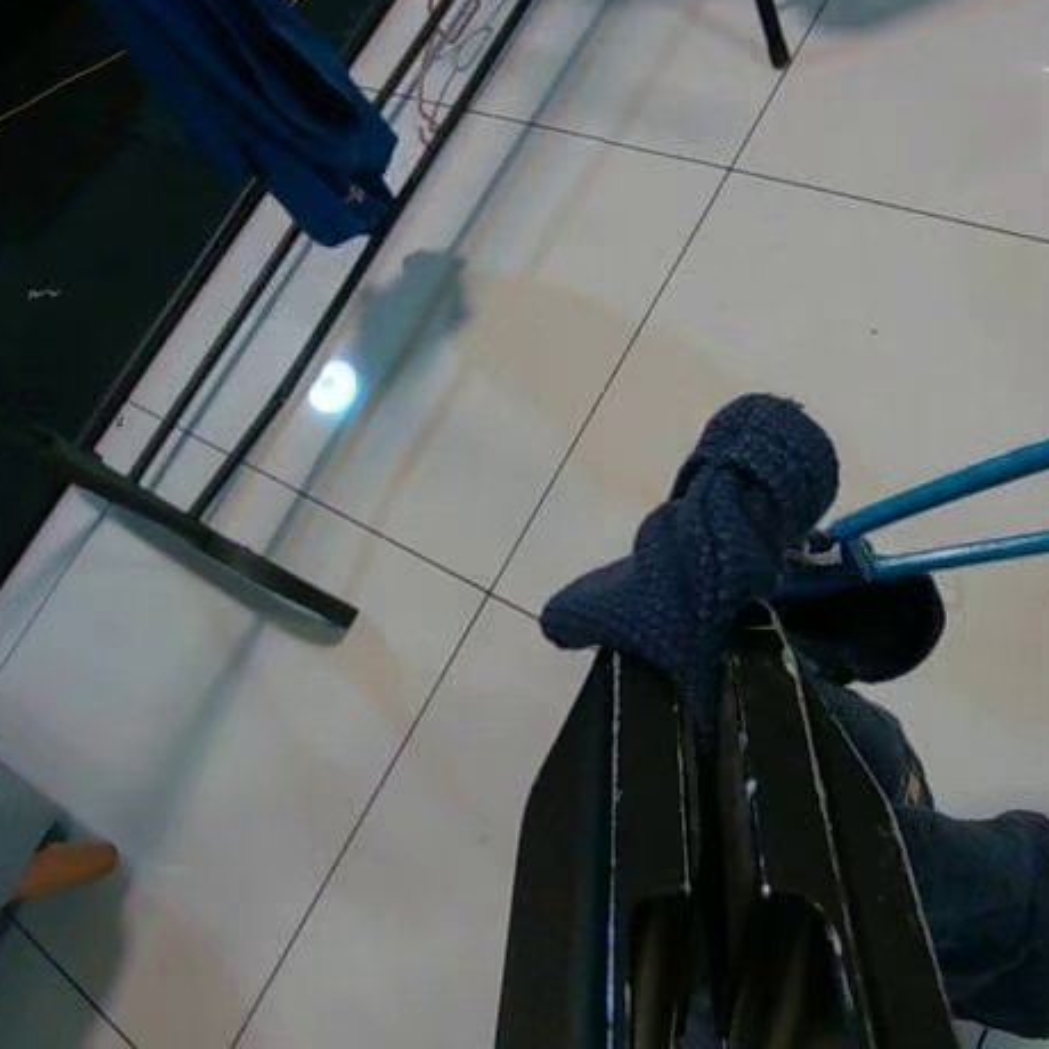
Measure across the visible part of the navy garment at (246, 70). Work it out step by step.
Physical size ≈ 14.2 cm
Edge pixels: (183, 119), (307, 25)
Size in pixels = √((307 − 183)² + (119 − 25)²) = 156 px
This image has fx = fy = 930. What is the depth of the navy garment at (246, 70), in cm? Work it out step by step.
Distance = focal length × physical size ÷ size in pixels = 930 × 14.2 ÷ 156 = 84.7 cm
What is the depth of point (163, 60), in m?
0.80
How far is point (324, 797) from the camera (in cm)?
96.3
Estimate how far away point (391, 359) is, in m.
1.14
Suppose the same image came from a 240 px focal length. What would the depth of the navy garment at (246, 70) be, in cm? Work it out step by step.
Distance = focal length × physical size ÷ size in pixels = 240 × 14.2 ÷ 156 = 21.8 cm
